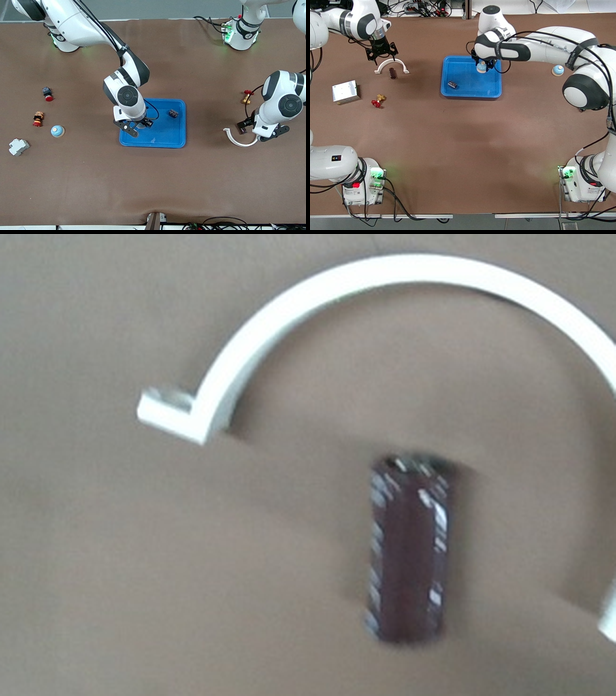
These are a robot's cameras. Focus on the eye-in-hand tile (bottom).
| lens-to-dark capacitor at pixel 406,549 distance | 23.9 cm. |
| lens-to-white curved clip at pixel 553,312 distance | 21.2 cm. |
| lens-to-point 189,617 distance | 29.8 cm. |
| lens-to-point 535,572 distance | 25.3 cm. |
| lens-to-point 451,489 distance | 23.8 cm. |
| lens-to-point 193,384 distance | 27.3 cm. |
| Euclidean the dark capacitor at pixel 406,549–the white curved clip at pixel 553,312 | 8.8 cm. |
